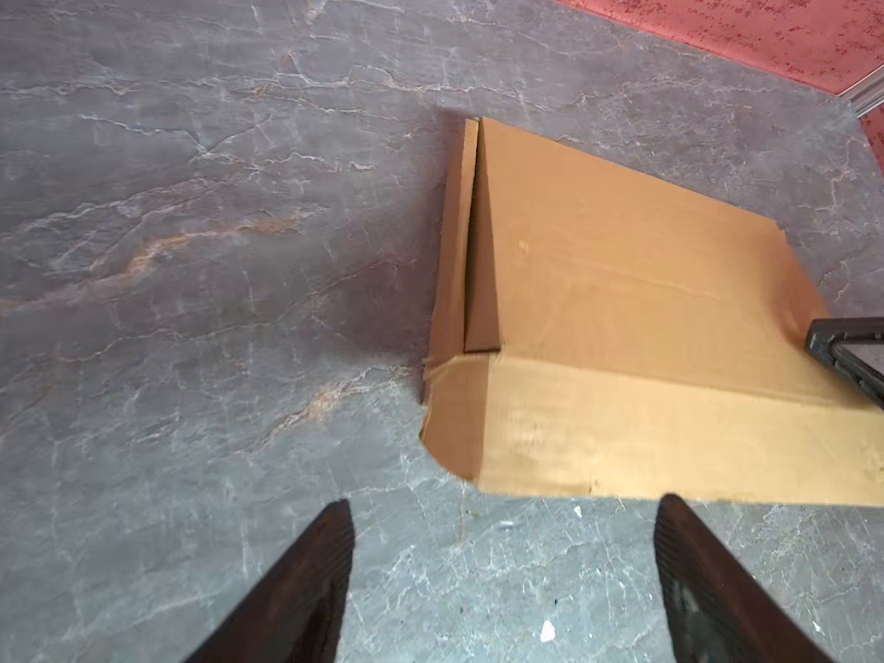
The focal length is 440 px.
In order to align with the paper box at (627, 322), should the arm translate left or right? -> right
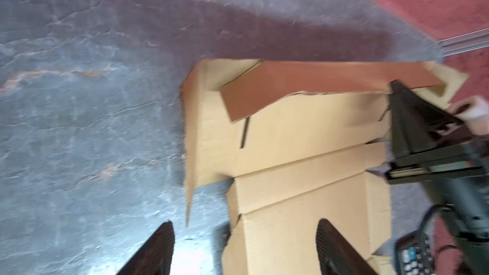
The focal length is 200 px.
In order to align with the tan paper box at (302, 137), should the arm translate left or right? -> right
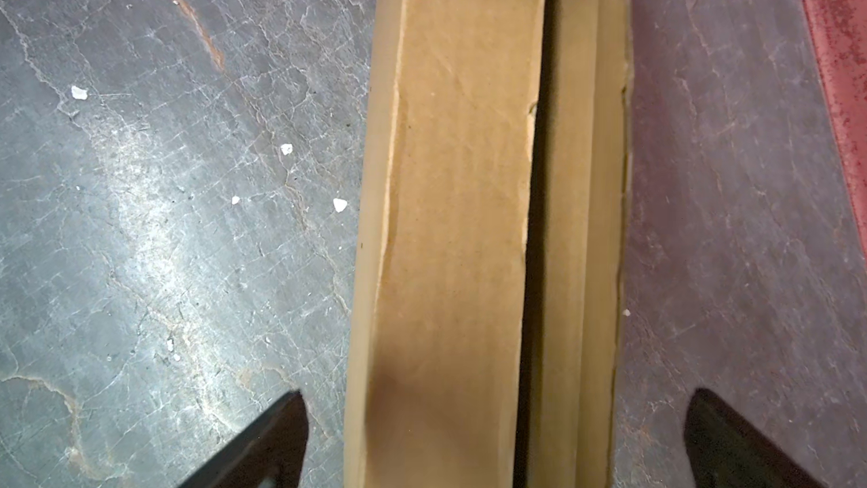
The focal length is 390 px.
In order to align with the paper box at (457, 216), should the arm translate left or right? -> left
